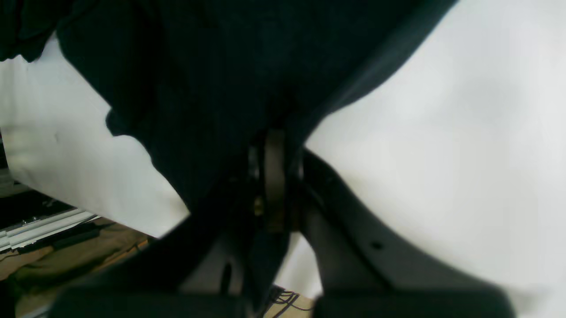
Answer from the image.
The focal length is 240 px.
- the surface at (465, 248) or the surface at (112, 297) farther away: the surface at (465, 248)
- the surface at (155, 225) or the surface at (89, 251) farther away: the surface at (89, 251)
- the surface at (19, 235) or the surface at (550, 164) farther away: the surface at (19, 235)
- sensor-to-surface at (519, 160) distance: 4.6 inches
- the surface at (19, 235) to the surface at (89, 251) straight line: 12.8 inches
